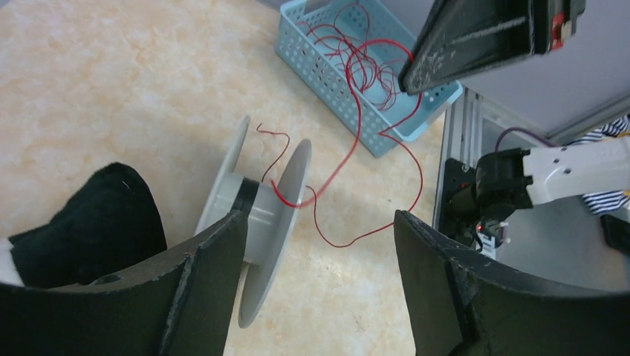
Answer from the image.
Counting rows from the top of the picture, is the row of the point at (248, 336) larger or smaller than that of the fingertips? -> Larger.
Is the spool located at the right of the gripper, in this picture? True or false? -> False.
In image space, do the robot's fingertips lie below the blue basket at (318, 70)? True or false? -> True.
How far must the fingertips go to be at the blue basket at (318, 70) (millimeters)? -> 419 millimeters.
